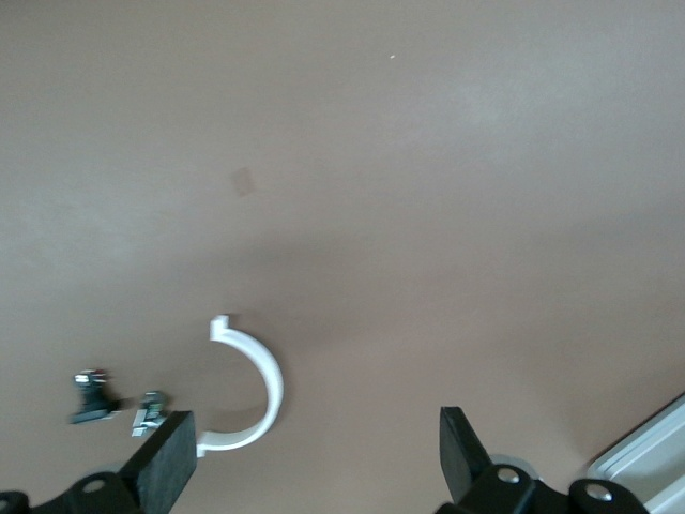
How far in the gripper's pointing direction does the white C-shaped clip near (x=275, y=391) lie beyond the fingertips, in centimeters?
About 34.7 cm

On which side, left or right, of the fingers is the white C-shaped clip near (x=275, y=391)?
Left

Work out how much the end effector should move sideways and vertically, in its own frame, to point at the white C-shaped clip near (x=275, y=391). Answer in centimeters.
Left by 7.9 cm; down by 13.2 cm

